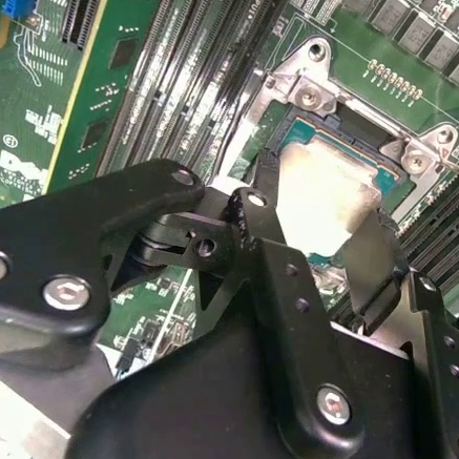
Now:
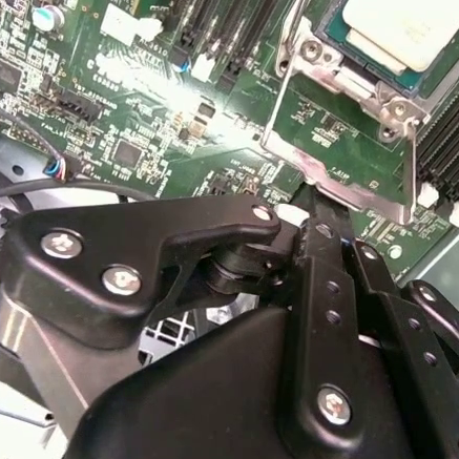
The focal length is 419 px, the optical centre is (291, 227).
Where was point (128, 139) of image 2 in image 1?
hidden
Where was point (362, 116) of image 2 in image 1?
hidden
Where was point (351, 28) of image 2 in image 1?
hidden
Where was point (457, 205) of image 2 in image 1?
hidden
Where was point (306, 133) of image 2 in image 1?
hidden
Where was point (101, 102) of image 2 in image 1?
hidden
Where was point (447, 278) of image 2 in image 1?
hidden
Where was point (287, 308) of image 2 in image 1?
on the gripper
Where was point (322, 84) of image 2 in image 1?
hidden
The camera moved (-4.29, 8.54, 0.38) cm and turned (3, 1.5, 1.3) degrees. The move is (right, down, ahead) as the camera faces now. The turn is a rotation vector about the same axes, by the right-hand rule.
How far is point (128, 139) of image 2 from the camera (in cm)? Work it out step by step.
Same point in image 1: hidden, so can't triangulate
Depth by eye ~ 19.5 cm
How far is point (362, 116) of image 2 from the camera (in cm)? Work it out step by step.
Same point in image 1: hidden, so can't triangulate
Depth by eye ~ 19.0 cm
